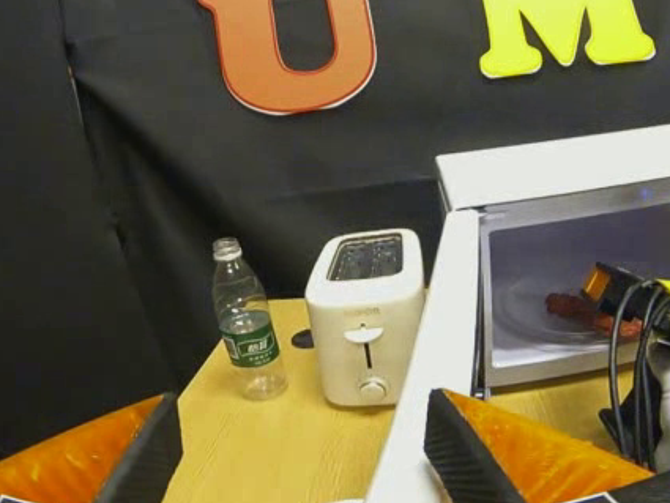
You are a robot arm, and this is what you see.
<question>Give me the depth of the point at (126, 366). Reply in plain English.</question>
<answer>Measured from the camera, the point at (126, 366) is 33.9 inches away.</answer>
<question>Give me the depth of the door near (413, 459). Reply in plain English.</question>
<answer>Measured from the camera, the door near (413, 459) is 6.1 inches away.</answer>
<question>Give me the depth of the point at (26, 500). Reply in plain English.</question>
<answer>Measured from the camera, the point at (26, 500) is 3.1 inches away.</answer>
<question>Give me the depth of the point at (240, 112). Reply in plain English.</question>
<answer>Measured from the camera, the point at (240, 112) is 31.3 inches away.</answer>
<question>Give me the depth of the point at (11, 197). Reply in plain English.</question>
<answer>Measured from the camera, the point at (11, 197) is 26.3 inches away.</answer>
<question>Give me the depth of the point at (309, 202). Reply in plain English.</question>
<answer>Measured from the camera, the point at (309, 202) is 33.1 inches away.</answer>
